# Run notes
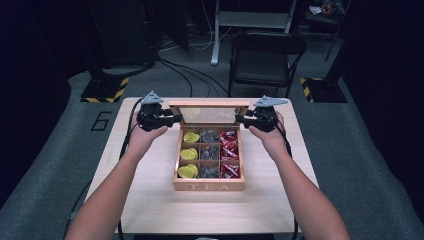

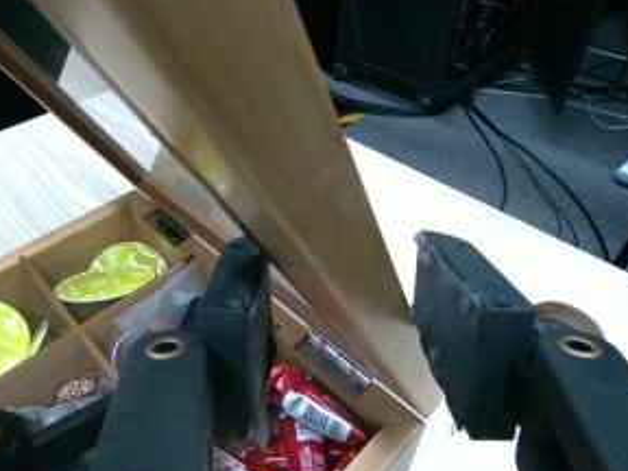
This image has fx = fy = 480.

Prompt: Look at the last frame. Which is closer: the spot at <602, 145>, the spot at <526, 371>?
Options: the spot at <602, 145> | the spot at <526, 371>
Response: the spot at <526, 371>

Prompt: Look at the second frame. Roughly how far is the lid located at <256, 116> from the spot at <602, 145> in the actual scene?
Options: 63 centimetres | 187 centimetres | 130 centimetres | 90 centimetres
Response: 187 centimetres

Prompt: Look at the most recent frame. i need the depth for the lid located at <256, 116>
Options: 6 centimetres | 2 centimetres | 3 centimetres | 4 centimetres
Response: 6 centimetres

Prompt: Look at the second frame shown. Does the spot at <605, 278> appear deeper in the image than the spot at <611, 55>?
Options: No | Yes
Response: No

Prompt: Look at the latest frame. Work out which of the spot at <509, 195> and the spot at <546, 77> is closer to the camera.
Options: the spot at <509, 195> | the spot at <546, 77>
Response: the spot at <509, 195>

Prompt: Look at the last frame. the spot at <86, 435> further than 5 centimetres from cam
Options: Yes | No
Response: Yes

